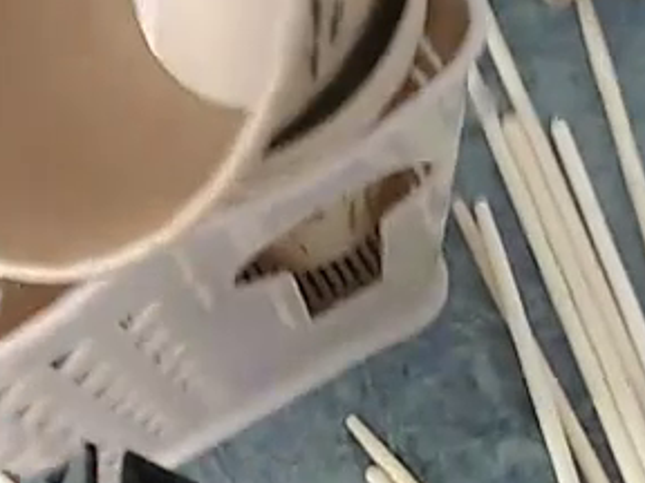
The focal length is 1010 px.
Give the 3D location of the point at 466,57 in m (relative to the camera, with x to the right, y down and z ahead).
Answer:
(0.025, -0.033, 0.187)

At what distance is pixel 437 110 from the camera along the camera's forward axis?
19.4cm

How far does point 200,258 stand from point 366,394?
0.467ft

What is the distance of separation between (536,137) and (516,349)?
0.237ft

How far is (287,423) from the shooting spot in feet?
1.061

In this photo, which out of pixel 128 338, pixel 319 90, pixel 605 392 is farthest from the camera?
pixel 605 392

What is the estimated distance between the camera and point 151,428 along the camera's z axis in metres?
0.280

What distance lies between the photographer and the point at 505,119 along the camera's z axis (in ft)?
1.136

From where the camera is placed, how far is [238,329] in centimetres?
24.5

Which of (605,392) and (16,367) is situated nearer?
(16,367)

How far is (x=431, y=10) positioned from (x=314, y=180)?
3.7 cm

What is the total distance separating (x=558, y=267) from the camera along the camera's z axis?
1.075 ft

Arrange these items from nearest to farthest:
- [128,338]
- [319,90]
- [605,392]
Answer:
[319,90]
[128,338]
[605,392]

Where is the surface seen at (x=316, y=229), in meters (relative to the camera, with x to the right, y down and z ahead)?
(-0.001, -0.003, 0.217)

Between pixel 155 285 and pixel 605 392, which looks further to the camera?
pixel 605 392

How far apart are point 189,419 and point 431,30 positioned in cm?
14.6

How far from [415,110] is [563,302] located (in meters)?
0.153

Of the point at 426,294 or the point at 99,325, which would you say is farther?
the point at 426,294

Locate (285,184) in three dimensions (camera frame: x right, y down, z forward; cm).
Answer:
(-0.7, -1.0, 18.6)

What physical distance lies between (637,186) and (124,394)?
0.181 metres

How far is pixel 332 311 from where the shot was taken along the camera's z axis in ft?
0.900

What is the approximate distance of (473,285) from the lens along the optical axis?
1.087ft

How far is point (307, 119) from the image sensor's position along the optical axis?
175 mm
